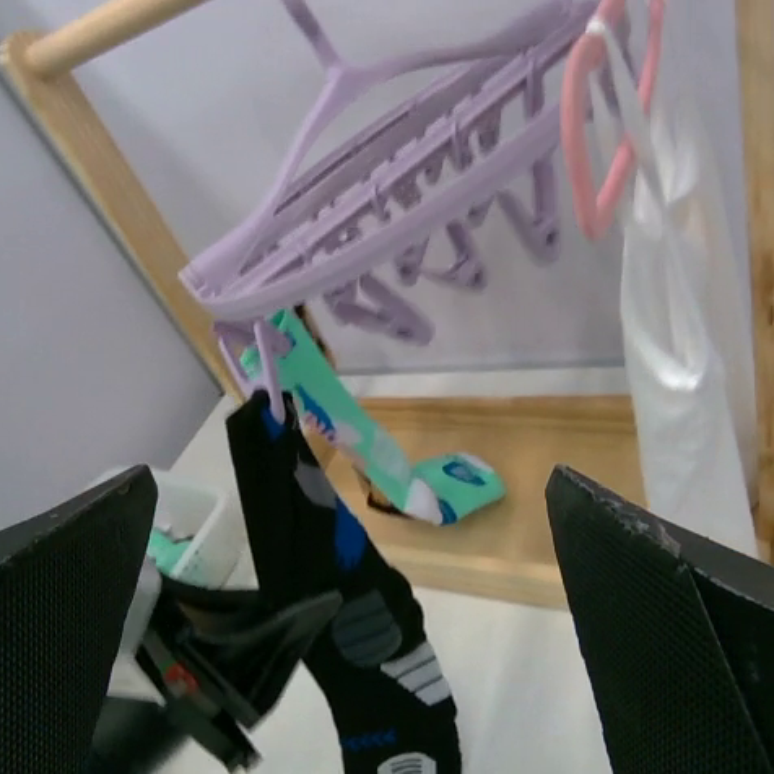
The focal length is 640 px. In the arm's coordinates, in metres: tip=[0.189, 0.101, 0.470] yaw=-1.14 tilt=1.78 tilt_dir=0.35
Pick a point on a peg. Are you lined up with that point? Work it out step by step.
Peg: at (270, 381)
Spot straight below the gripper: below the picture
Offset right in the picture ≈ -0.088 m
Offset up in the picture ≈ 0.192 m
Picture right, in the arm's axes = (cos(yaw), sin(yaw)) = (cos(-1.14), sin(-1.14)) = (0.418, -0.909)
Picture up, in the arm's axes = (-sin(yaw), cos(yaw)) = (0.909, 0.418)
Move = offset right × picture right + offset up × picture up = -0.088 × (0.418, -0.909) + 0.192 × (0.909, 0.418) = (0.138, 0.160) m
New position = tip + move = (0.189, 0.101) + (0.138, 0.160) = (0.327, 0.261) m
Length of the move = √(0.138² + 0.160²) = 0.211 m
Lined up (within 0.02 m)? 0.211 ≥ 0.02, so no
